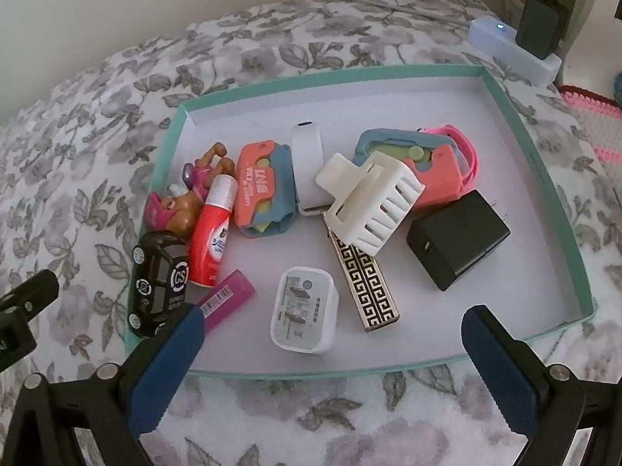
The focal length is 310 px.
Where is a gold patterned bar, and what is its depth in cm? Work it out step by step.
Location: (368, 288)
Edges: (347, 282), (379, 269)
Span in the image = sqrt((379 - 347)^2 + (282 - 269)^2) = 35 px
Real span: about 2.0 cm
Distance = focal length * real span / span in the image = 310 * 2.0 / 35 = 17.7 cm
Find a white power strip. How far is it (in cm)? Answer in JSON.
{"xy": [510, 49], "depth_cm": 26.7}
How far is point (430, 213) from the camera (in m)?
0.17
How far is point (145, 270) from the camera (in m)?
0.15
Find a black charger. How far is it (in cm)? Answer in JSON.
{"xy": [459, 246], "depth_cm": 16.1}
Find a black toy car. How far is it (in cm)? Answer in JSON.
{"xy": [157, 283], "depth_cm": 15.5}
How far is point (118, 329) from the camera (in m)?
0.19
